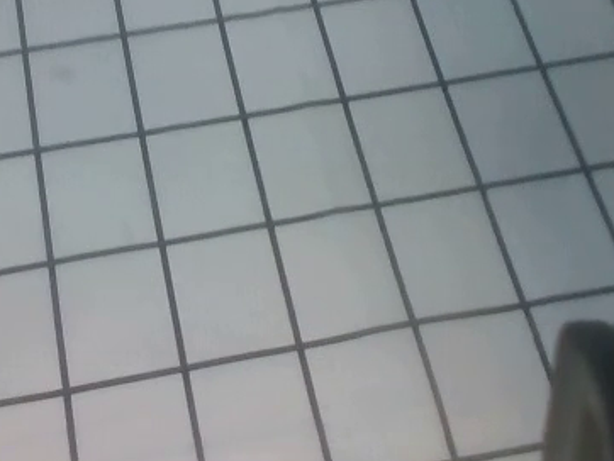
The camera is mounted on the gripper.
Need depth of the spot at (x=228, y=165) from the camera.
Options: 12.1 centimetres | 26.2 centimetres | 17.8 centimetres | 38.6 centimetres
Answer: 38.6 centimetres
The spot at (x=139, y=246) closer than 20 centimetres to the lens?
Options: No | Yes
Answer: No
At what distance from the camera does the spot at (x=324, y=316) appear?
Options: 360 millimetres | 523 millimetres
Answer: 360 millimetres
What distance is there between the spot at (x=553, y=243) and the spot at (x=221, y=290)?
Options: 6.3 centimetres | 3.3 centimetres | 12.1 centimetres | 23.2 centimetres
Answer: 12.1 centimetres
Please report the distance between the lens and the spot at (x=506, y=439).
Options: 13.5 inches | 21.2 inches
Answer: 13.5 inches
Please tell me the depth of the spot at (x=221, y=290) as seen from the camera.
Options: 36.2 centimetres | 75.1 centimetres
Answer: 36.2 centimetres
